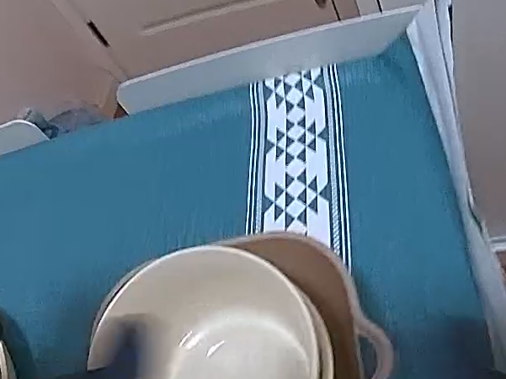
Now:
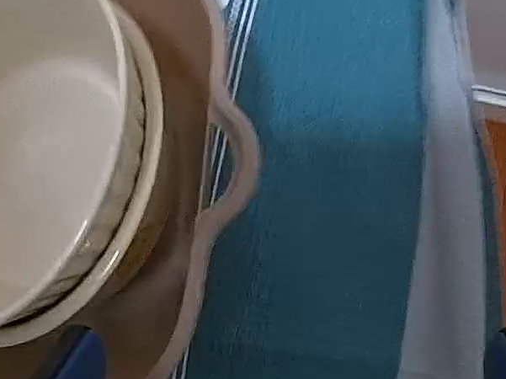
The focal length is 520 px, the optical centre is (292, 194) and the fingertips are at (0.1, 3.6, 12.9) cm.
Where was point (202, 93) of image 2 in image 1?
[344, 317]
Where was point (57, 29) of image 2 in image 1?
[231, 295]
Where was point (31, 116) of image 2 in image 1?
[222, 352]
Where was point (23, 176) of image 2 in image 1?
out of view
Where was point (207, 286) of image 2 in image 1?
out of view
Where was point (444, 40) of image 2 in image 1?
[479, 242]
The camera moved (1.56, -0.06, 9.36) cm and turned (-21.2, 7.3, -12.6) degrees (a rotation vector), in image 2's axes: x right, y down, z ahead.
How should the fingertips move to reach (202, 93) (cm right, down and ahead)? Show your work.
In image 1: (344, 317)
Lens distortion: small
Corrected for the turn = (344, 317) rotated by (21.2, -7.3, 12.6) degrees = (271, 124)
Disparity in x = 271 - 202 = 69 px
Pixels from centre = 271 - 292 = -21 px
Depth = (focal length × move right - pixels from centre × move ahead) / disparity = (520 × 1.56 - (-21) × 9.36) / 69 = (811.2 - (-196.56)) / 69 = 1007.76 / 69 = 14.6 cm
Right of the camera = (x - centre x) × depth / focal length = (202 - 292) × 14.6 / 520 = -2.5 cm
Down from the camera = (y - centre y) × depth / focal length = (93 - 194) × 14.6 / 520 = -2.8 cm
Offset = (right, down, depth) - fingertips = (-2.5, -2.8, 14.6) - (0.1, 3.6, 12.9) = (-2.6, -6.4, 1.7) cm
Is that point where the fingertips would close? no
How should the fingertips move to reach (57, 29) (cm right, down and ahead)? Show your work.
In image 1: (231, 295)
Lens distortion: too large to triangulate
Depth ≈ 15.0 cm
Right of the camera ≈ -7.6 cm
Down from the camera ≈ -5.4 cm
Offset = (right, down, depth) - fingertips = (-7.6, -5.4, 15.0) - (0.1, 3.6, 12.9) = (-7.7, -9.0, 2.1) cm
Is that point where the fingertips would close? no
